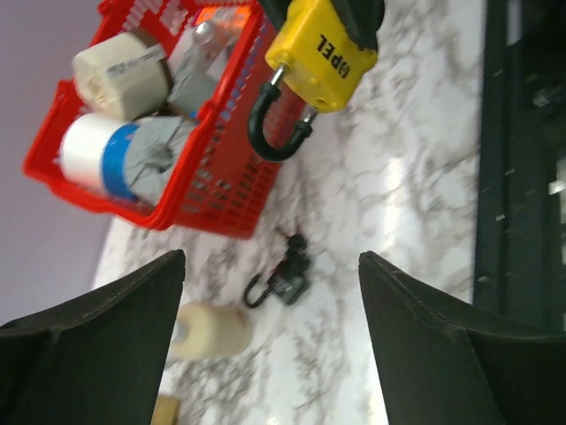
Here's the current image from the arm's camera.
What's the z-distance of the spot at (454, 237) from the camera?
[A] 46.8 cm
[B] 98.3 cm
[A]
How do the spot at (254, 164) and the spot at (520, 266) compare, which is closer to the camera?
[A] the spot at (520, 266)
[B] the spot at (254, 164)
[A]
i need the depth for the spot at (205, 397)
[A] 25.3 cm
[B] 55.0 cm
[B]
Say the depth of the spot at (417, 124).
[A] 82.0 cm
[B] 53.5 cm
[B]
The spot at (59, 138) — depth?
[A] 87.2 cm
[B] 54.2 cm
[B]
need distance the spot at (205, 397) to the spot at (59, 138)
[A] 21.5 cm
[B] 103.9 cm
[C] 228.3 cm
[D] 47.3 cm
[D]
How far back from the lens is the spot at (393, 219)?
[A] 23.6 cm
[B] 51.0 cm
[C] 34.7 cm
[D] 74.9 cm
[B]
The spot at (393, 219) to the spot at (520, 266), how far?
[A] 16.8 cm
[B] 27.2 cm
[A]
